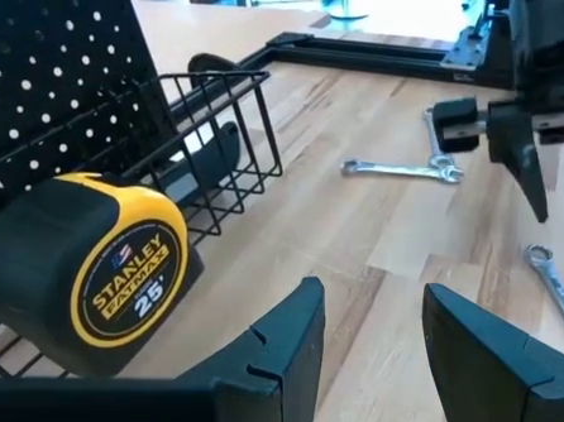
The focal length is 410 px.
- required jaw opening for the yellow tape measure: 82 mm
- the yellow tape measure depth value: 171 mm
